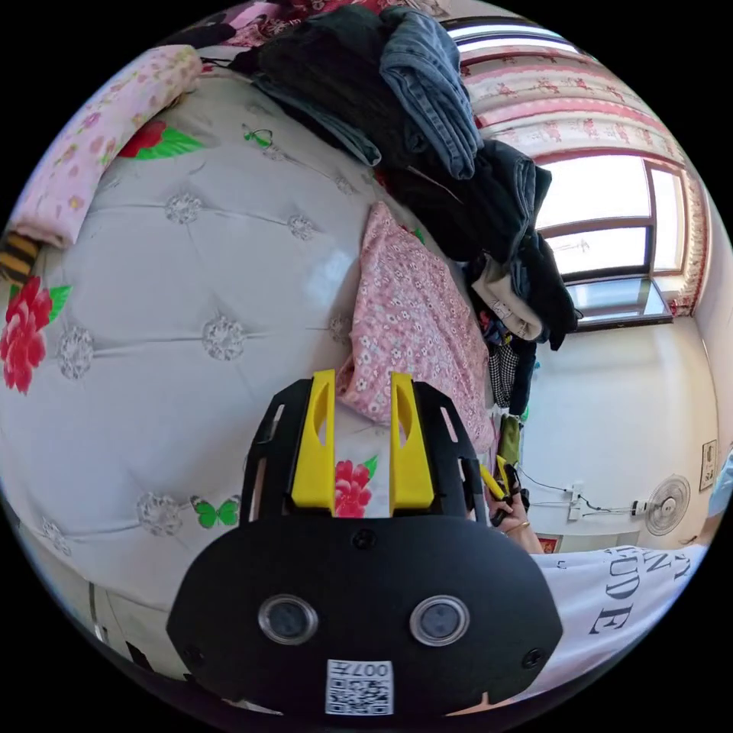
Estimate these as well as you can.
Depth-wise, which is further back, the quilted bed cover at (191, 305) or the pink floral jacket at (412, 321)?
The pink floral jacket.
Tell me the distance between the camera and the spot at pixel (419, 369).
30.4 centimetres.
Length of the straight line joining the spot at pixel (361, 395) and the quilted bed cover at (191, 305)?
17.1 centimetres.
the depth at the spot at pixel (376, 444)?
24.9 centimetres.
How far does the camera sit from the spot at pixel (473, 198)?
37.0 centimetres.
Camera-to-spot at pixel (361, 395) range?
21.4 centimetres.
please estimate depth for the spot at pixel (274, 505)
5.7 centimetres.
